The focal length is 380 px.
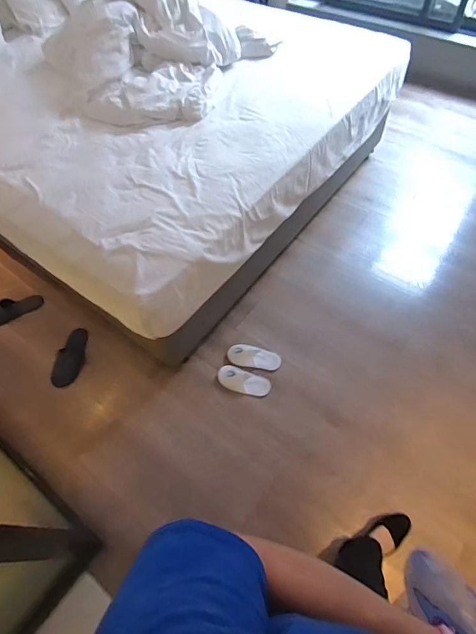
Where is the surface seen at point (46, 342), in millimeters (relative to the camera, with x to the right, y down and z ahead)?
(-833, 109, 1645)

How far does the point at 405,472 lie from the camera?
1.37m

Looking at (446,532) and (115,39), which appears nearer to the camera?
(446,532)

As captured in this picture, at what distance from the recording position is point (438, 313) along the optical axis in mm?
1720

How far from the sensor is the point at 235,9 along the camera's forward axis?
2132mm

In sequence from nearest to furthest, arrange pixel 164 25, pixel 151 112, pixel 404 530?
pixel 404 530
pixel 151 112
pixel 164 25

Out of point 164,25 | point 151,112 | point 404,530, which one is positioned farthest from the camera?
point 164,25

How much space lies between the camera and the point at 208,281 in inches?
52.20

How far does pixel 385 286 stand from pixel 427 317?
23.9cm

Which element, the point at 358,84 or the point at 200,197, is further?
the point at 358,84

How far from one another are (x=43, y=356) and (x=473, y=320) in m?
1.92

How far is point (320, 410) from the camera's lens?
1.50 m

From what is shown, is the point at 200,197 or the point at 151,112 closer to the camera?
the point at 200,197

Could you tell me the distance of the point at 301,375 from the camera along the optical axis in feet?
5.12

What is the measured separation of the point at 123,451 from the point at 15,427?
0.42m

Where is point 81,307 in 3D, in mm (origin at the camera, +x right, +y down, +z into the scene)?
(-722, -45, 1747)

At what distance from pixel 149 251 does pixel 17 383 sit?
0.89m

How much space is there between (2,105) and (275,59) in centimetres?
119.0

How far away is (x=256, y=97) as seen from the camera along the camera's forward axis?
1.59 metres

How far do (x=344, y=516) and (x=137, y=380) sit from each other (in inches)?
36.59

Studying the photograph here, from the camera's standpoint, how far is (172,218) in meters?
1.18

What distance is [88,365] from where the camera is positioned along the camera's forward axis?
1.60 meters

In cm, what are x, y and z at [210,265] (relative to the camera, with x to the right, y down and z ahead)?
(-9.3, -17.1, 125.6)
